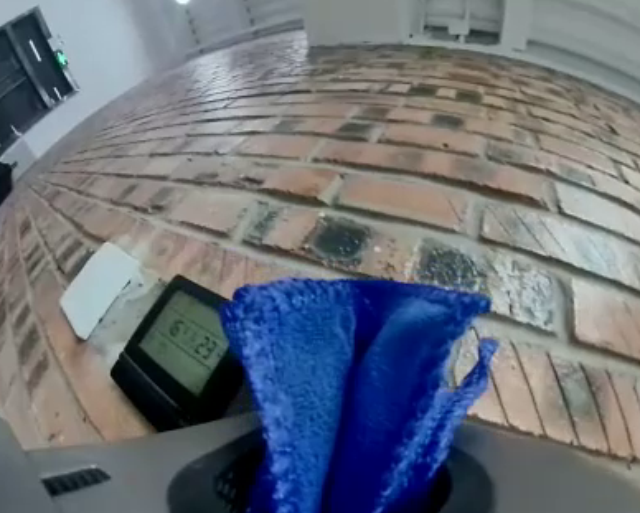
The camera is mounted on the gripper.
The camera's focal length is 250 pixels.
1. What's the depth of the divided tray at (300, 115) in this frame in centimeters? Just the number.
Not in this picture.
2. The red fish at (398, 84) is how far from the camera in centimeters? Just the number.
Not found.
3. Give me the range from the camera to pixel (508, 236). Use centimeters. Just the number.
15.0
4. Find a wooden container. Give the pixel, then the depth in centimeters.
Not visible.
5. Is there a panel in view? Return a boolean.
True
